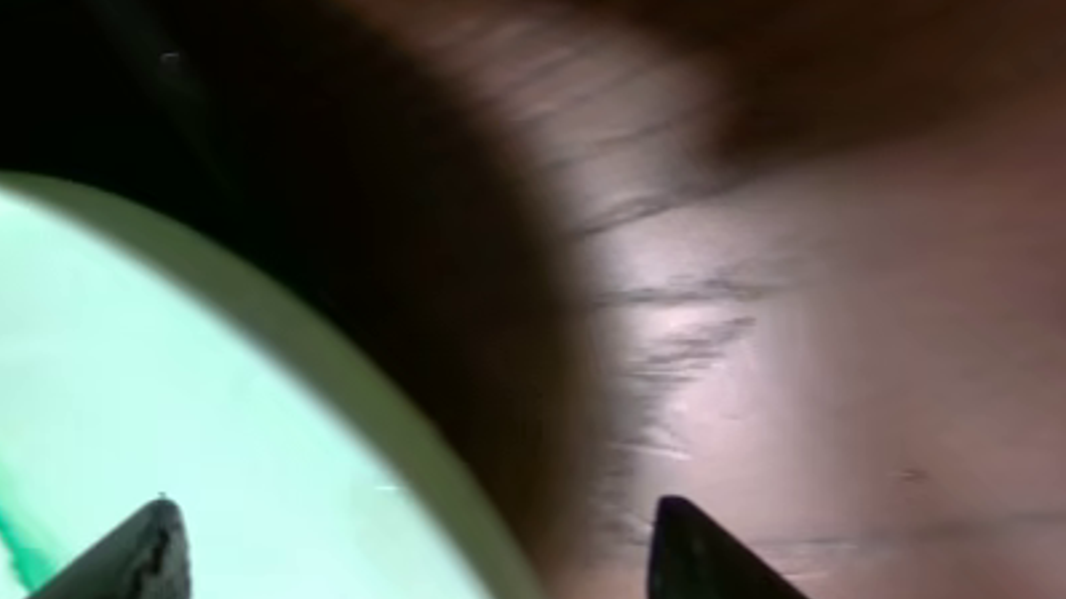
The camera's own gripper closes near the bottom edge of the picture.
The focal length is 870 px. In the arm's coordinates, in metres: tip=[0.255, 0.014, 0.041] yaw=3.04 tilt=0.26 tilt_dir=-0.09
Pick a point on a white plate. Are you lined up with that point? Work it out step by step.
White plate: pixel (20, 365)
Where the gripper would land: (493, 332)
Error right in the picture ≈ -0.089 m
Error up in the picture ≈ -0.016 m
Picture right, in the arm's axes = (cos(yaw), sin(yaw)) = (cos(3.04), sin(3.04)) = (-0.995, 0.101)
Picture up, in the arm's axes = (-sin(yaw), cos(yaw)) = (-0.101, -0.995)
Move = error right × picture right + error up × picture up = -0.089 × (-0.995, 0.101) + (-0.016) × (-0.101, -0.995) = (0.090, 0.007) m
New position = tip + move = (0.255, 0.014) + (0.090, 0.007) = (0.345, 0.021) m
Distance to move = √(0.090² + 0.007²) = 0.090 m
Lined up (within 0.02 m)? 0.090 ≥ 0.02, so no
